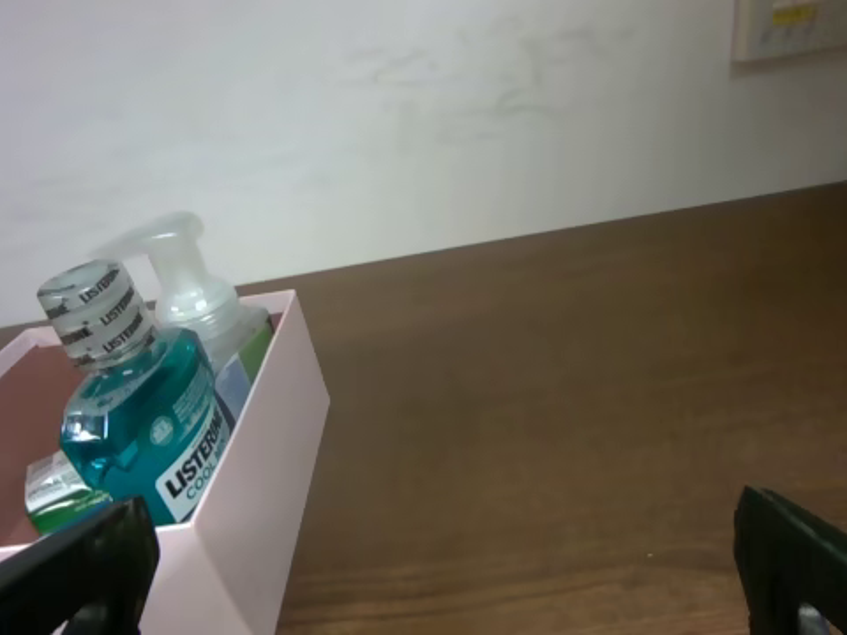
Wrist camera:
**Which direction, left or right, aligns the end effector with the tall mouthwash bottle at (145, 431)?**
Should be left.

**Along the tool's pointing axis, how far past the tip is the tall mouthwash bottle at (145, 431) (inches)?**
The tall mouthwash bottle at (145, 431) is 4.3 in ahead.

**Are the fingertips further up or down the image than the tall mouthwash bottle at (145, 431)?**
The fingertips are further down in the image.

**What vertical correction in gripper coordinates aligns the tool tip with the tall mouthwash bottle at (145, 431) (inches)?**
The gripper's vertical error to the tall mouthwash bottle at (145, 431), expressed in its own frame, is 2.4 in down.

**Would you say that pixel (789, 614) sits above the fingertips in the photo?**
No.

